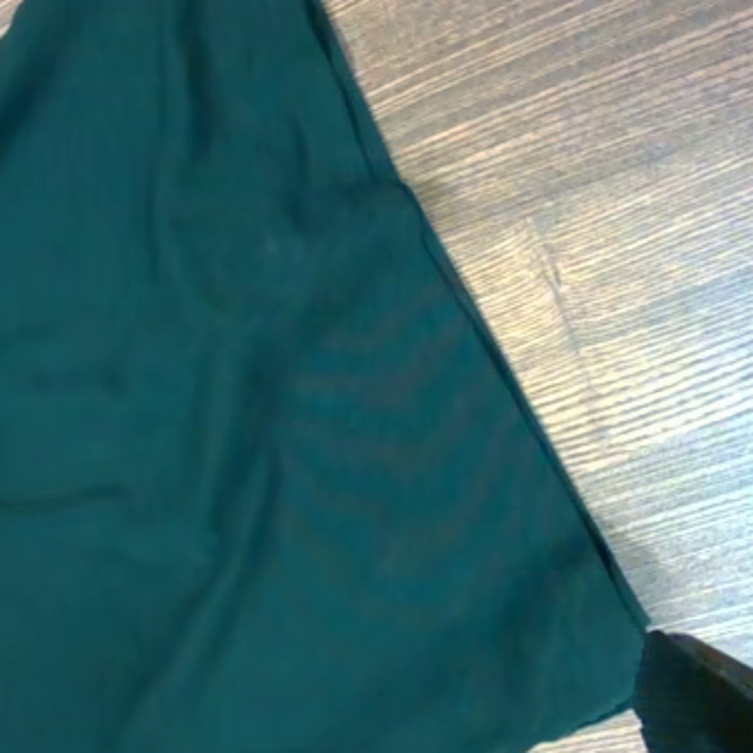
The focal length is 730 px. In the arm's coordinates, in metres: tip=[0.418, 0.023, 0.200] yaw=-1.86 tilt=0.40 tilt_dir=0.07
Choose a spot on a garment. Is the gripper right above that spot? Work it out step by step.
Garment: pixel (76, 404)
Spot straight below the gripper: (382, 454)
Gap right in the image ≈ -0.136 m
Gap up in the image ≈ 0.019 m
Image right, in the arm's axes = (cos(yaw), sin(yaw)) = (cos(-1.86), sin(-1.86)) = (-0.285, -0.958)
Image up, in the arm's axes = (-sin(yaw), cos(yaw)) = (0.958, -0.285)
Move = gap right × image right + gap up × image up = -0.136 × (-0.285, -0.958) + 0.019 × (0.958, -0.285) = (0.057, 0.125) m
New position = tip + move = (0.418, 0.023) + (0.057, 0.125) = (0.475, 0.148) m
Length of the move = √(0.057² + 0.125²) = 0.137 m
Lined up (within 0.02 m)? 0.137 ≥ 0.02, so no
